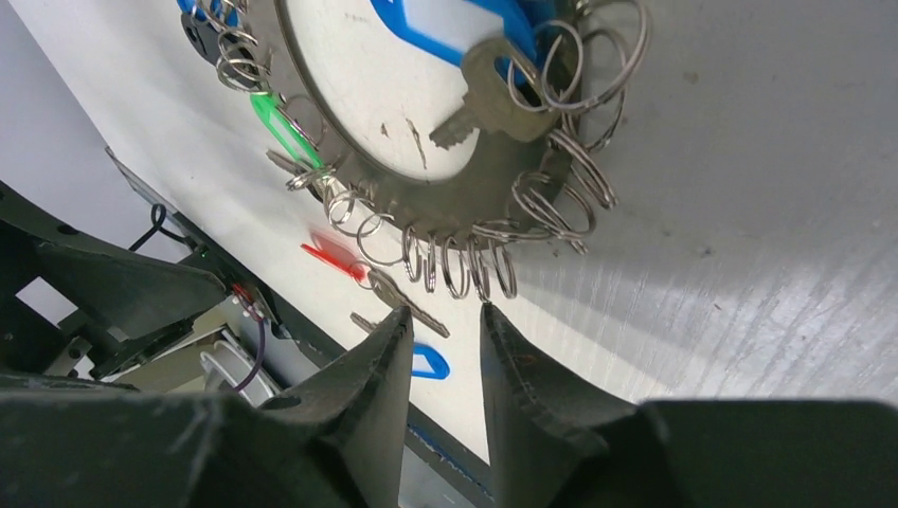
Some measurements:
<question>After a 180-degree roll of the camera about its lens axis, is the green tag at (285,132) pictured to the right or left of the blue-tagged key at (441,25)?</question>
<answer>right</answer>
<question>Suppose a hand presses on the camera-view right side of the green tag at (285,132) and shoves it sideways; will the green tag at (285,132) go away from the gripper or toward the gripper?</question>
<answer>away from the gripper</answer>
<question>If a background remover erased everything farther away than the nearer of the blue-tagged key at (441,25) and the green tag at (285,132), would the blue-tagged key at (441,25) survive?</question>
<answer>yes</answer>
